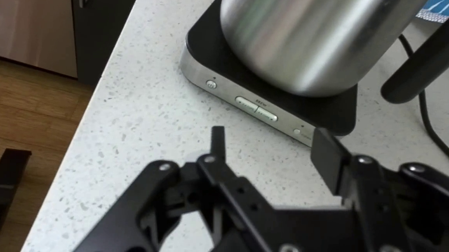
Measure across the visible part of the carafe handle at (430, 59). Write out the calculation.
Real span ≈ 2.1 cm
Opposite edges: (419, 47), (443, 72)
Apparent span = √((443 − 419)² + (72 − 47)²) = 35 px
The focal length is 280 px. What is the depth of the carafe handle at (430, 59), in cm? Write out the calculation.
Distance = focal length × real span ÷ apparent span = 280 × 2.1 ÷ 35 = 16.8 cm
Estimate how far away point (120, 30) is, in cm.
94.1
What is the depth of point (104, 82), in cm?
23.8
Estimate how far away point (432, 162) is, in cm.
32.4
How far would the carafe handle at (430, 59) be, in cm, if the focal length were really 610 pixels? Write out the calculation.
Distance = focal length × real span ÷ apparent span = 610 × 2.1 ÷ 35 = 36.6 cm
